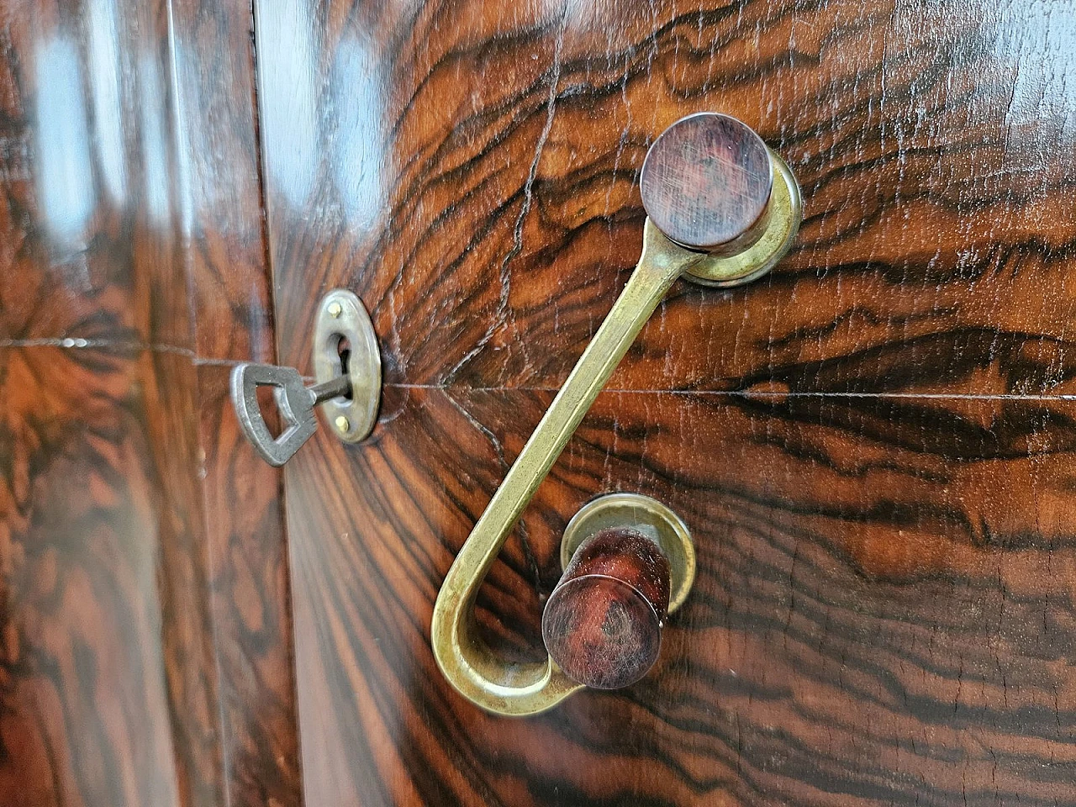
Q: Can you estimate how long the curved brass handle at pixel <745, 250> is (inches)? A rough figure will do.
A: 6 inches
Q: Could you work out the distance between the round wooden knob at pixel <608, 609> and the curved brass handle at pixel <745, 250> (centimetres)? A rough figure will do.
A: 10 centimetres
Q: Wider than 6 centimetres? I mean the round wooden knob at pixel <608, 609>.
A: no
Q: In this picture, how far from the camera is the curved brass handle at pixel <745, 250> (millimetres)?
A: 280 millimetres
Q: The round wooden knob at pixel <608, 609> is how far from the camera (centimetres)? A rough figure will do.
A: 26 centimetres
